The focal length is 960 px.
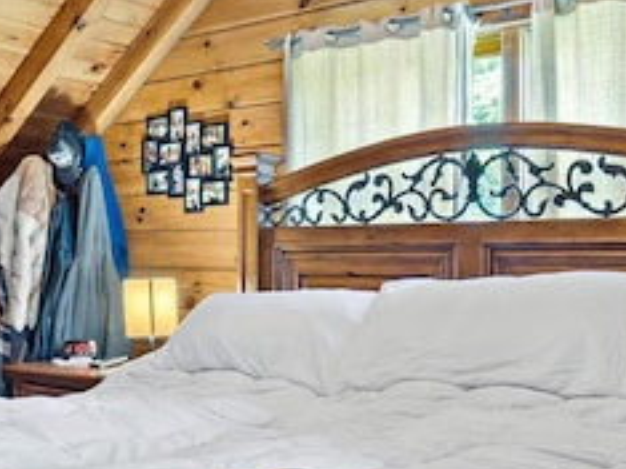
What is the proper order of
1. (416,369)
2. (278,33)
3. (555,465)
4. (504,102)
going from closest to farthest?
(555,465) < (416,369) < (504,102) < (278,33)

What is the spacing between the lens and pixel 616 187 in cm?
302

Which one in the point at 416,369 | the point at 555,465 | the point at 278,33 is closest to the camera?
the point at 555,465

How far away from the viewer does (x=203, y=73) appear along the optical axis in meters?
4.26

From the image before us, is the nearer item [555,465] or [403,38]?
[555,465]

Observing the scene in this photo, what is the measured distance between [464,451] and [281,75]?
7.61 ft

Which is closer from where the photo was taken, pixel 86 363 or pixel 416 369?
pixel 416 369

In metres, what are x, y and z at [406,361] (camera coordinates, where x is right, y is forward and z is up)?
(0.26, 2.68, -0.35)

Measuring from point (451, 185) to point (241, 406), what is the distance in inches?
49.4

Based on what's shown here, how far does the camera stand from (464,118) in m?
3.44

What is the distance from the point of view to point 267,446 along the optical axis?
2.05m

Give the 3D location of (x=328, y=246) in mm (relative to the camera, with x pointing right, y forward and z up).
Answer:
(55, 3547, -46)

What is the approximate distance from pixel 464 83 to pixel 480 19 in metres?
0.23

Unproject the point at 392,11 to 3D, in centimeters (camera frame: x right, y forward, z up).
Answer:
(30, 368, 84)

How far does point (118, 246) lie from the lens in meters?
4.42

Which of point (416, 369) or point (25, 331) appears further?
point (25, 331)

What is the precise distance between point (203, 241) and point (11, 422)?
2.03 m

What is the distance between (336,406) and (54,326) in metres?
1.98

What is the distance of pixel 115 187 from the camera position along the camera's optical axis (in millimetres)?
4608

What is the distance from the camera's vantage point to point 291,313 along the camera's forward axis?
3.04 metres

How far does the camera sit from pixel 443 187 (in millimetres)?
3400

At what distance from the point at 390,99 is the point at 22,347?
1.98 metres

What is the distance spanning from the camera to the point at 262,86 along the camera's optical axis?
403 cm
